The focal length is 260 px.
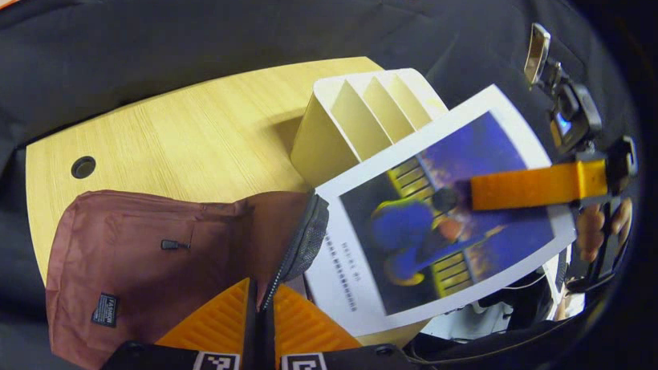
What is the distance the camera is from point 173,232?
1.015 ft

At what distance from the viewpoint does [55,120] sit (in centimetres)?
28.8

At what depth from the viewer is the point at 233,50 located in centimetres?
48.4

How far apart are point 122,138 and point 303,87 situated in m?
0.499

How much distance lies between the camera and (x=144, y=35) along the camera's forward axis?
0.285 metres

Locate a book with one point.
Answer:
(440, 209)

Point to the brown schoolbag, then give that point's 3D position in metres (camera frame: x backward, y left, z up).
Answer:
[127, 266], at (-0.255, 0.267, -0.133)

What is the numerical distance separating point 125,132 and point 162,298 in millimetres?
406

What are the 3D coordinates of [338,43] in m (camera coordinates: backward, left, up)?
(-0.709, -0.063, 0.503)

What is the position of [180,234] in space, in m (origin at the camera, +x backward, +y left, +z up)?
(-0.312, 0.207, -0.083)

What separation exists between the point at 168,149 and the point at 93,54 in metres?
0.272

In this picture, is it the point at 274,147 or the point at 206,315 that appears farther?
the point at 274,147

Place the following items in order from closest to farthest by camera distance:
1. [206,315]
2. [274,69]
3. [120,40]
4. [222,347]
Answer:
[222,347] → [206,315] → [120,40] → [274,69]

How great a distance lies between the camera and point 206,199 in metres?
0.414

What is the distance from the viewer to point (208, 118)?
50.6 cm

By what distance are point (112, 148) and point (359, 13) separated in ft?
2.402

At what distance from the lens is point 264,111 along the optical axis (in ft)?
1.888

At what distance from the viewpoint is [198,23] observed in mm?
342

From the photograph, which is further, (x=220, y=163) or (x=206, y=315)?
(x=220, y=163)
